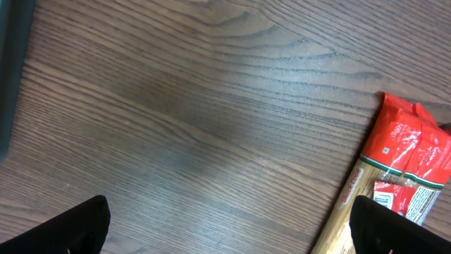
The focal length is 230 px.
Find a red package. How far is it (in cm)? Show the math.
Position in the image: (392, 195)
Edge pixels: (373, 195), (409, 202)
Apparent span = √((409 − 373)² + (202 − 195)²) = 37 px
True span ≈ 3.5 cm
Depth = focal length × true span / apparent span = 230 × 3.5 / 37 = 21.8 cm
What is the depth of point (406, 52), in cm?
22.2
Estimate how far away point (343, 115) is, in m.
0.236
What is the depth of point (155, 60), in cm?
22.5
